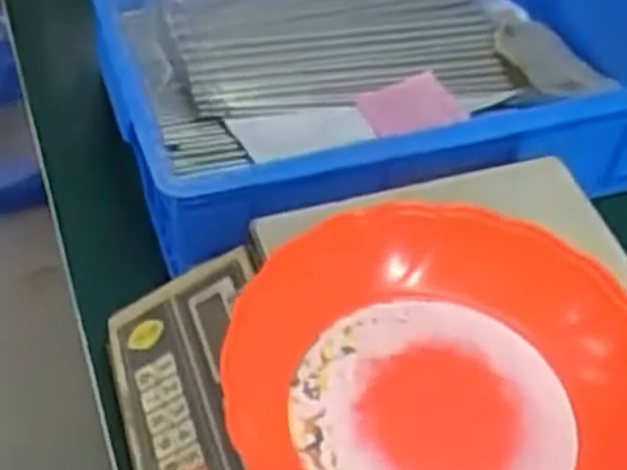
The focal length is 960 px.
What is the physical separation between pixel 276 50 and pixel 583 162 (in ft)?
0.793

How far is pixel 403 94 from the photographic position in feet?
2.473

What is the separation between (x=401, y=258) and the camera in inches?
20.83

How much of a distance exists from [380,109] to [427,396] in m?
0.311

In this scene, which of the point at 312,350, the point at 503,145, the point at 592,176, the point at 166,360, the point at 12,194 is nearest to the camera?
the point at 312,350

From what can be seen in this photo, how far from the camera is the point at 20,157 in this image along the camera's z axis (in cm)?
147.0

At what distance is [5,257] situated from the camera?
1509mm

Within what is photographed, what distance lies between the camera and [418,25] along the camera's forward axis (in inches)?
30.48

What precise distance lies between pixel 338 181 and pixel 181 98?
0.571ft

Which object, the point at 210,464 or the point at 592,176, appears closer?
the point at 210,464

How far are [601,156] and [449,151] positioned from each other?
13.7cm

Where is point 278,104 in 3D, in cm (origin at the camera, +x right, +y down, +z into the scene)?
(-2.8, -10.0, 74.4)

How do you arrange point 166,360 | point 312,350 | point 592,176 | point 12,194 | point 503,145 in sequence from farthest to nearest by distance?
point 12,194
point 592,176
point 503,145
point 166,360
point 312,350

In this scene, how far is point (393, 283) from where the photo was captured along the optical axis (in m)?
0.533

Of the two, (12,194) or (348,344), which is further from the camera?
(12,194)

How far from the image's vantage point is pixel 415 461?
1.581 ft

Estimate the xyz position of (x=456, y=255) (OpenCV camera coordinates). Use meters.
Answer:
(0.076, 0.012, 0.529)

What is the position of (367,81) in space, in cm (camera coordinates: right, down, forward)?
(4.0, -11.8, 76.1)

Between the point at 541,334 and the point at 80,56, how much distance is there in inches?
22.84

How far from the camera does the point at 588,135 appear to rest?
0.684 meters

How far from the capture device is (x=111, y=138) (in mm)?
989

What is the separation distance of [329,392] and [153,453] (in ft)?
0.386
